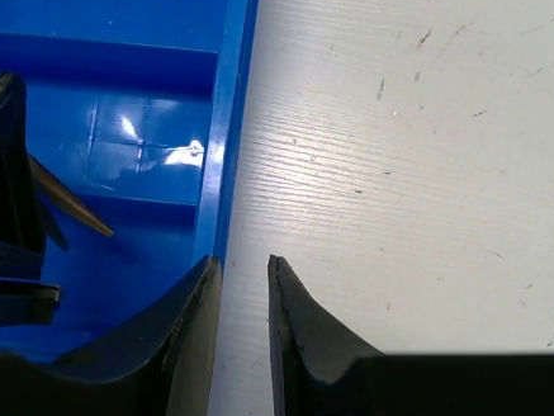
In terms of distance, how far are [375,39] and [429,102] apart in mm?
54

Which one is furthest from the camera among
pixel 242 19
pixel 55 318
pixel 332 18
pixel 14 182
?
pixel 332 18

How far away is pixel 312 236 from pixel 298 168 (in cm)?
4.5

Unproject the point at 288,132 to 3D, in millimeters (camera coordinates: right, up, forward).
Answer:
(7, 49, 321)

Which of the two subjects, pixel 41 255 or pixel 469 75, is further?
pixel 469 75

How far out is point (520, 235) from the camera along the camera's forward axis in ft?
1.029

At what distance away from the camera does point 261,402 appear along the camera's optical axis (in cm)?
30.4

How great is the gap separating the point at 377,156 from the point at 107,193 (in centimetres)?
17.4

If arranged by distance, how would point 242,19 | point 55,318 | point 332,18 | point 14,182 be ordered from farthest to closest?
point 332,18, point 55,318, point 242,19, point 14,182

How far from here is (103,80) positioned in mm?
316

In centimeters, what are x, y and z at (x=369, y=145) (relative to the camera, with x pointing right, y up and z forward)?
(5.9, 4.0, 32.0)

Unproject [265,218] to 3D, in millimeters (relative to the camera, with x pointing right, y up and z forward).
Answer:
(-7, -7, 316)

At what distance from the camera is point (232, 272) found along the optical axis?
12.30 inches

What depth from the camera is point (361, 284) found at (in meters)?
0.311

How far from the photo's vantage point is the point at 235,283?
31.2 cm

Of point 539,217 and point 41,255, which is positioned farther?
point 539,217

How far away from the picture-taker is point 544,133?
1.050 ft

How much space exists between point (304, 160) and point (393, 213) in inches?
2.58

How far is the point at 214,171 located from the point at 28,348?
0.485ft

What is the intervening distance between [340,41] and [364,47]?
0.053 feet

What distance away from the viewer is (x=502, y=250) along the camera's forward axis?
1.026 ft

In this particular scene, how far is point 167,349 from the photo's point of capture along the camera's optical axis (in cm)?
8.2

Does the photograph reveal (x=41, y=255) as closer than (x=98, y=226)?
Yes
